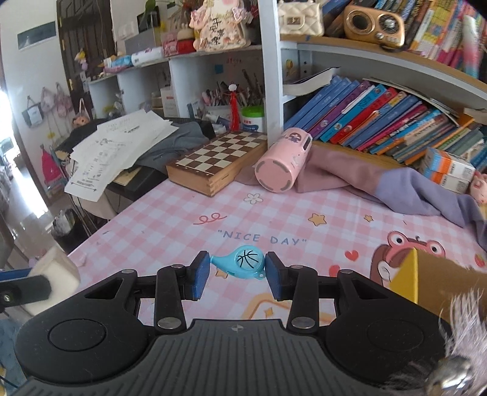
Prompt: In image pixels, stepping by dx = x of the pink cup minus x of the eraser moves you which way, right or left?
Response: right

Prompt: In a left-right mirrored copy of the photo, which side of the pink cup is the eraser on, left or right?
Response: right

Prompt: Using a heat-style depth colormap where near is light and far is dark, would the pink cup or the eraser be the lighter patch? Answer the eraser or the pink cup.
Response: the eraser

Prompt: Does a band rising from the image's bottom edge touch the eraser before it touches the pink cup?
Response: yes

